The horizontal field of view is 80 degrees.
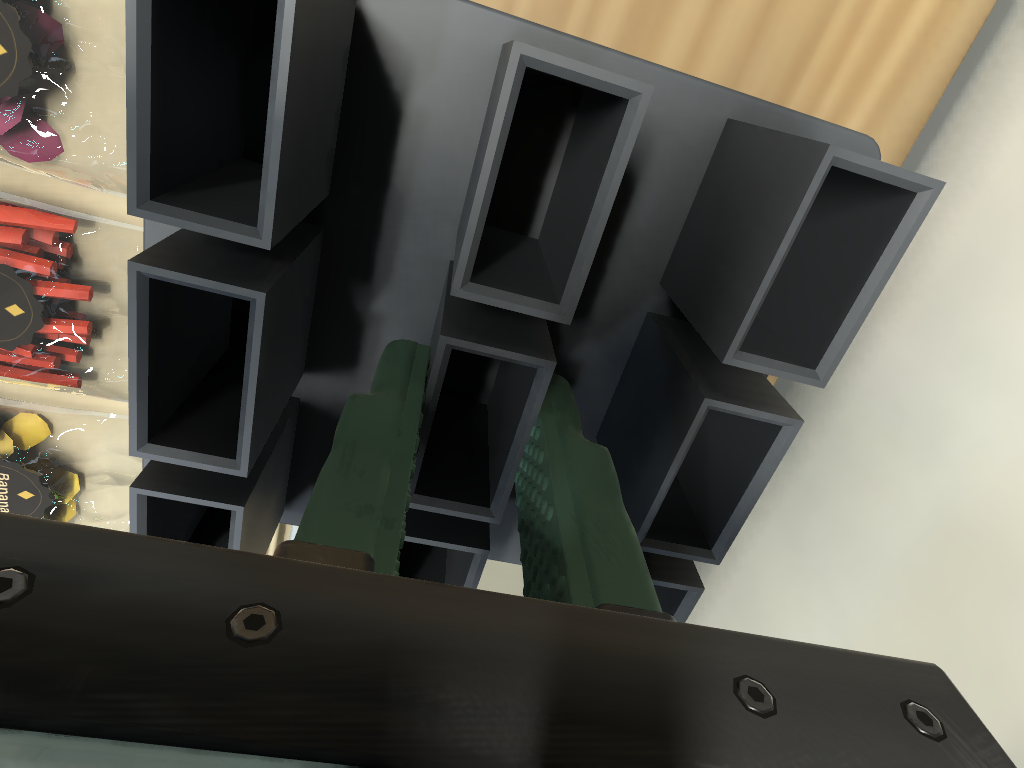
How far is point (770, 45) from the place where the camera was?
0.254 meters

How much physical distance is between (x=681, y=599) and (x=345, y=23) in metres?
0.161

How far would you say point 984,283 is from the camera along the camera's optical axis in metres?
0.241

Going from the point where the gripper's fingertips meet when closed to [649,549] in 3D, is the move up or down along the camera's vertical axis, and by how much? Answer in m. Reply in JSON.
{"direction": "down", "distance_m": 0.039}

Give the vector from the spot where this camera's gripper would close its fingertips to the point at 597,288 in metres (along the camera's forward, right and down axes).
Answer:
(0.018, 0.034, -0.029)

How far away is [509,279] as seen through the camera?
0.126m

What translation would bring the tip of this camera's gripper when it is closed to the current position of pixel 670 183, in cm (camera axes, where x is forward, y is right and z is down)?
(0.5, 5.1, -5.4)

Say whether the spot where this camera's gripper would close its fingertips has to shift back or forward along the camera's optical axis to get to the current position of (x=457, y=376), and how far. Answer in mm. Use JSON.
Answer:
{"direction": "forward", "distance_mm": 29}

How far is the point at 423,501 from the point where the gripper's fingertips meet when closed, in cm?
3.0

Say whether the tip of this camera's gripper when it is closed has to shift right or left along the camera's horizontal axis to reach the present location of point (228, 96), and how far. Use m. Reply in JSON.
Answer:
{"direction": "left", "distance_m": 0.052}

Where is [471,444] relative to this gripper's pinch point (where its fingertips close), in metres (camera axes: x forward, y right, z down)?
(0.013, -0.001, 0.015)

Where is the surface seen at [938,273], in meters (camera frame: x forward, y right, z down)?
(0.262, 0.184, -0.048)

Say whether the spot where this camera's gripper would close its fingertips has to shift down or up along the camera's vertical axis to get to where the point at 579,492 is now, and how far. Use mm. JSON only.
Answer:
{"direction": "down", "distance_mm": 18}

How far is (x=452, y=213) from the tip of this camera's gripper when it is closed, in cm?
4.7

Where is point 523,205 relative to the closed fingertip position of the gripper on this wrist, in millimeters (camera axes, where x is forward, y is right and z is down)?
(6, 13, -48)

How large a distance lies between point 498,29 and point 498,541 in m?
0.155

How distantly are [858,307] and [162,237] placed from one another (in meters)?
0.166

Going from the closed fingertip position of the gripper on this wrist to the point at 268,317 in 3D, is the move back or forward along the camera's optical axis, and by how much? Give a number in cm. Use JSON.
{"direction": "back", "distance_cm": 3.1}

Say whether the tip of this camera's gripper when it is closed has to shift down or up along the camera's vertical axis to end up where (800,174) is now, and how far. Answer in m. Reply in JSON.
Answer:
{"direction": "up", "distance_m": 0.041}

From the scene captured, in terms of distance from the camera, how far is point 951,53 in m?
0.262
